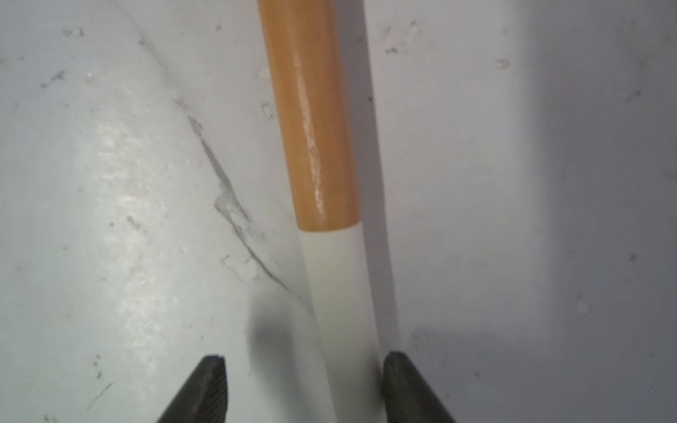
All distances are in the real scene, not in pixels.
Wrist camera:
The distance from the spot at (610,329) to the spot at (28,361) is 6.9 inches.
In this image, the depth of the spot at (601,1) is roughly 3.9 inches.
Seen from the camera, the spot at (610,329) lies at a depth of 4.6 inches.
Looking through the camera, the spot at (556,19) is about 3.9 inches away.
